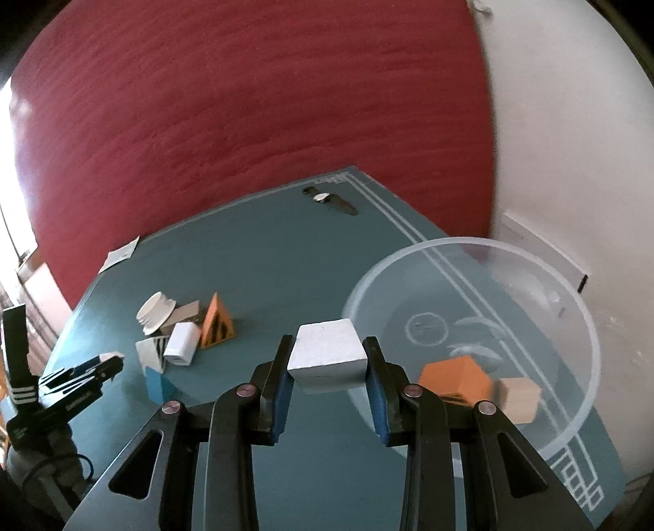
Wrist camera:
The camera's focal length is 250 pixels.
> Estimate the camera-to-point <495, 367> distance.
15.9 centimetres, roughly.
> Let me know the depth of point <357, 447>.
It's roughly 14.2 centimetres from the lens.
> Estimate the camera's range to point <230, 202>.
Approximately 58.4 centimetres.
